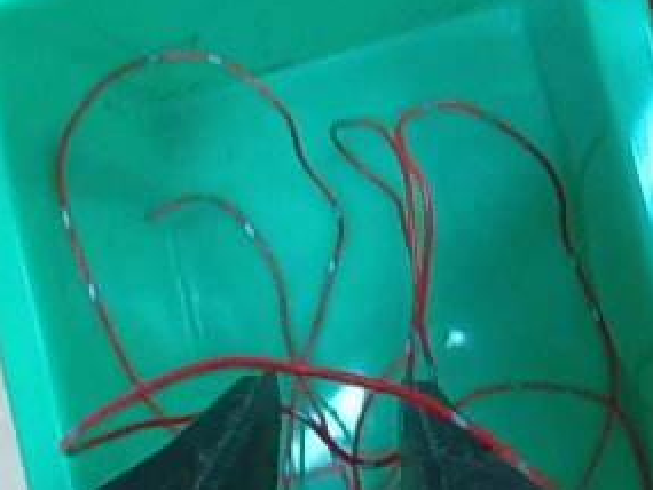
Between the point at column 544, row 21 and the point at column 8, row 431, the nearer to the camera turns out to be the point at column 544, row 21.
A straight line from the point at column 544, row 21 to the point at column 521, row 365 would be 8.0 cm long.
When the point at column 381, row 67 and the point at column 49, row 127 are compared by distance to the camera, the closer is the point at column 49, row 127.
The real-world distance between the point at column 49, row 127 and the point at column 381, row 67 is approximately 8.6 cm.
